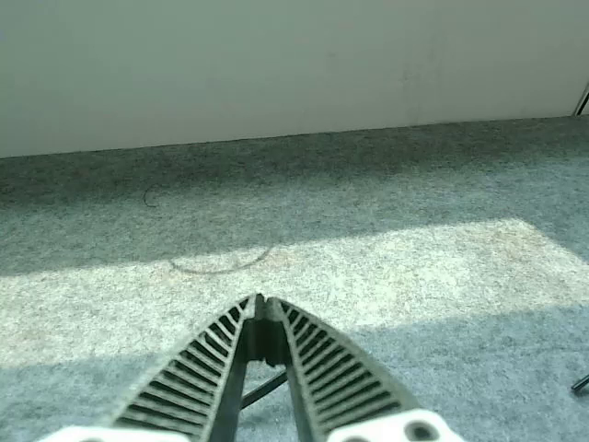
distance camera to pixel (336, 134) (millimetres): 465
distance camera to pixel (376, 66) (millimetres): 433
distance camera to pixel (169, 284) (millimetres): 292
distance camera to pixel (268, 188) (millimetres): 384
distance camera to pixel (40, 336) (millimetres): 258
distance camera to pixel (183, 289) (millimetres): 288
distance from camera to pixel (421, 246) (millimetres): 321
spatial distance pixel (336, 134) to pixel (268, 188) (millimetres): 126
